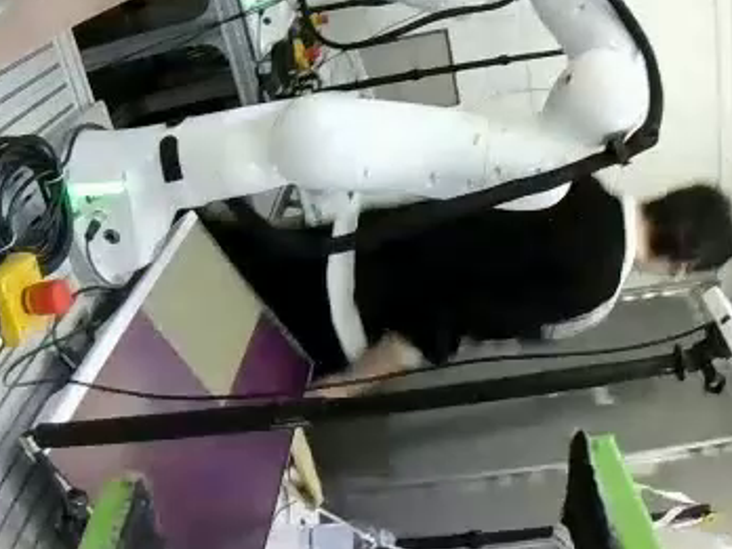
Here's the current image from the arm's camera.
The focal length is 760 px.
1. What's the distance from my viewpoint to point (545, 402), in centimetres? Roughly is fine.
333 cm
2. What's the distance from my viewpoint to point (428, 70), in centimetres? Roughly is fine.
262 cm
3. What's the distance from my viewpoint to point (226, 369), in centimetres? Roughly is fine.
113 cm
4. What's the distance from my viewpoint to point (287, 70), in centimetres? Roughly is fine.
211 cm
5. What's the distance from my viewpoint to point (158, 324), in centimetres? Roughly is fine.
102 cm
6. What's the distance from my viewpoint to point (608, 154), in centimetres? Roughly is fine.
83 cm
